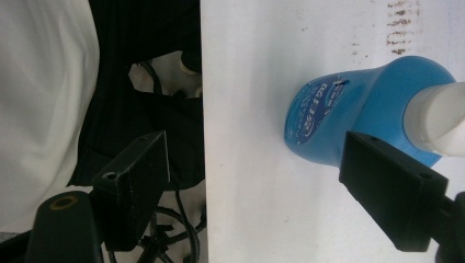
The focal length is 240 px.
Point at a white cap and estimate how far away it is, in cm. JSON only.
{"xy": [434, 111], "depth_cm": 10.5}
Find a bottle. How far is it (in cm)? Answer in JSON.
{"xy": [359, 101], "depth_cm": 14.7}
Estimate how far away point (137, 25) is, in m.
0.386
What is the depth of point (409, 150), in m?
0.117
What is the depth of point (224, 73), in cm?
28.6
